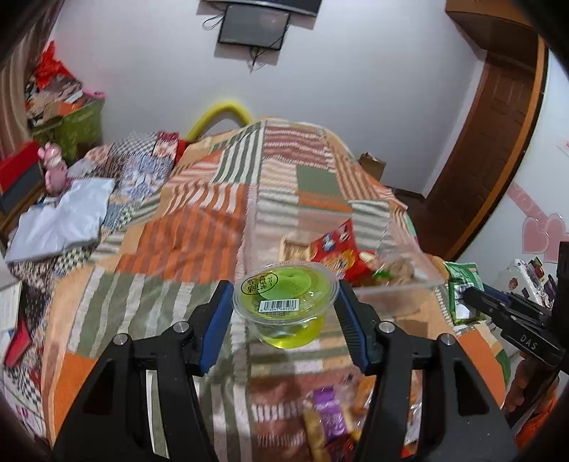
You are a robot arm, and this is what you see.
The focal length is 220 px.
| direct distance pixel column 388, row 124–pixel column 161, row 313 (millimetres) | 1924 |
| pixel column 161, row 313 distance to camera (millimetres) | 201 |
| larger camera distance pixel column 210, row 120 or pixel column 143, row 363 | pixel column 210, row 120 |
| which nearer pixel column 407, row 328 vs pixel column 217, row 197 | pixel column 407, row 328 |
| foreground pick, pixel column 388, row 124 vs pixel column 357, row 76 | pixel column 357, row 76 |
